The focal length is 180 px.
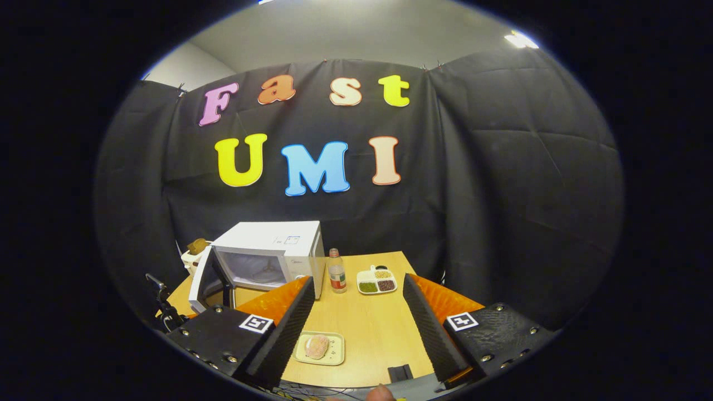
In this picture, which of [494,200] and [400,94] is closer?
[494,200]

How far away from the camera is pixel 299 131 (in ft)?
2.613

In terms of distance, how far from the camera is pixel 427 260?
98.4 centimetres

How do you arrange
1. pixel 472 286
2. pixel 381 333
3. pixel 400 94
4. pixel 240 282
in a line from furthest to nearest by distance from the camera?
pixel 400 94 > pixel 472 286 > pixel 240 282 > pixel 381 333

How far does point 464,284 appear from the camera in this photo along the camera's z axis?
2.237 ft

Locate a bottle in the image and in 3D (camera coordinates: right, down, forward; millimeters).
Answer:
[336,270], at (-71, 259, 569)

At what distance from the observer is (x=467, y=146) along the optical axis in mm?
732

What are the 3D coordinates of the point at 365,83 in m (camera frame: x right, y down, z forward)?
(0.048, -0.791, 0.808)

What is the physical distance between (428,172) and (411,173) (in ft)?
0.336

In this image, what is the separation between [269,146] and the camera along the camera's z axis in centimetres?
78.2

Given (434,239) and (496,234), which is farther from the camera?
(434,239)

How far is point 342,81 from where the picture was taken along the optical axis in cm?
78.2

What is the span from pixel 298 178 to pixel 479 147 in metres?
0.899

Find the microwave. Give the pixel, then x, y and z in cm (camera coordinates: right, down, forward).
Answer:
(267,250), at (-29.1, 17.2, 50.8)

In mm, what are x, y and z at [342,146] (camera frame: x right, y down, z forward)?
(-76, -327, 850)

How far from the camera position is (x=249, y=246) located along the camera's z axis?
0.516 m

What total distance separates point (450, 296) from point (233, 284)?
80.9 cm

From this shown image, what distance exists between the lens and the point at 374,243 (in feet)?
3.125

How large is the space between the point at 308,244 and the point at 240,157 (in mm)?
652
